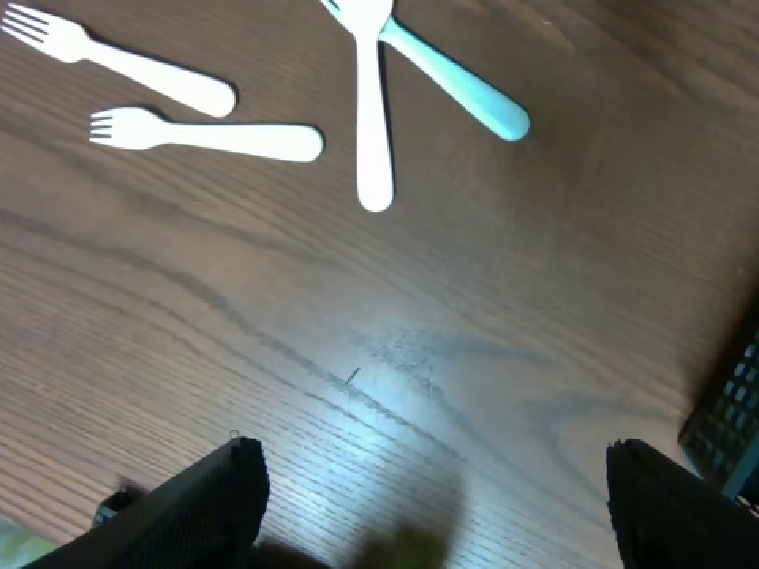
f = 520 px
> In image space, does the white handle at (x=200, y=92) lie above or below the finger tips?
Above.
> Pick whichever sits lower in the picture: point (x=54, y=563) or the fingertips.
Point (x=54, y=563).
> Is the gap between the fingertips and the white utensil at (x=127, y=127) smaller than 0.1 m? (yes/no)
No.
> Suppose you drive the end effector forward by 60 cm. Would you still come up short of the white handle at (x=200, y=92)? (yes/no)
No.
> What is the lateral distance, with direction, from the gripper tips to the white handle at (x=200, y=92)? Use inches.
left: 6
